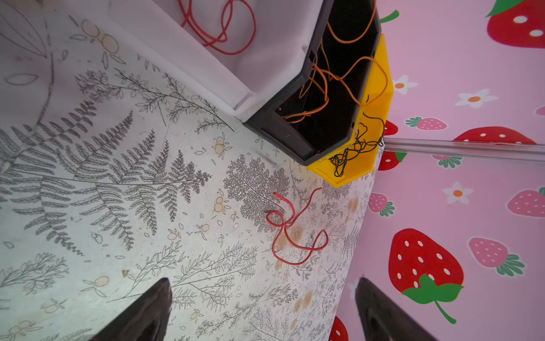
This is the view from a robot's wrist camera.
Query: I want to know the distance between the gripper fingertips and the yellow bin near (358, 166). I need it in cm. Answer in a sentence.
Result: The separation between the fingertips and the yellow bin measures 29.7 cm.
